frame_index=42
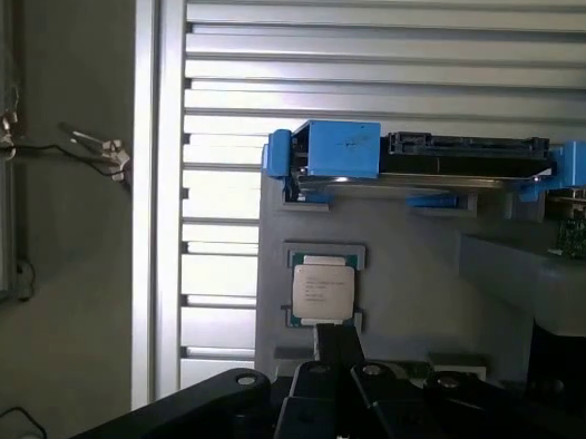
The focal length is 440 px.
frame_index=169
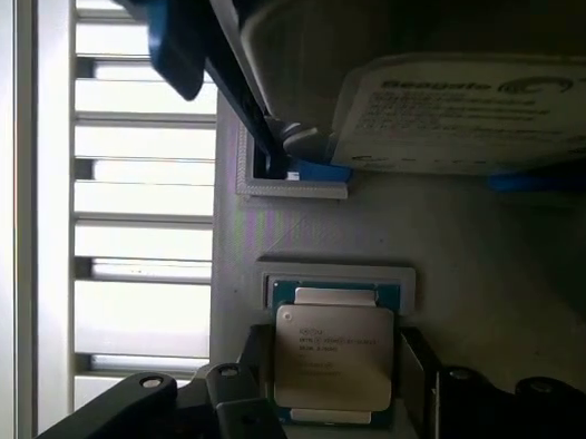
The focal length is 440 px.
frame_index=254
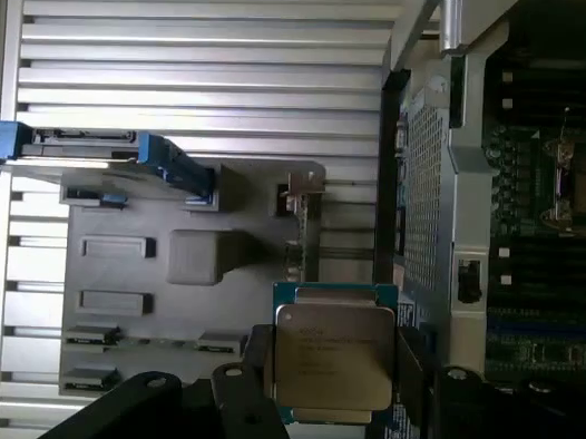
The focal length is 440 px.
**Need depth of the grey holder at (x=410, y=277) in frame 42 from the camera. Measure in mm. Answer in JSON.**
{"value_mm": 313}

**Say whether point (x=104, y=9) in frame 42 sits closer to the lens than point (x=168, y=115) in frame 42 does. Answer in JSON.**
{"value": false}

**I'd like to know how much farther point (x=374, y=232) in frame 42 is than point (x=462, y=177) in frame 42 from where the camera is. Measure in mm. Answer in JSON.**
{"value_mm": 146}

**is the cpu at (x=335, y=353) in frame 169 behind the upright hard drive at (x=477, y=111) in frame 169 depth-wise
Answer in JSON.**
{"value": true}

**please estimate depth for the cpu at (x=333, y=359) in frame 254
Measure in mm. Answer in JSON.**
{"value_mm": 140}

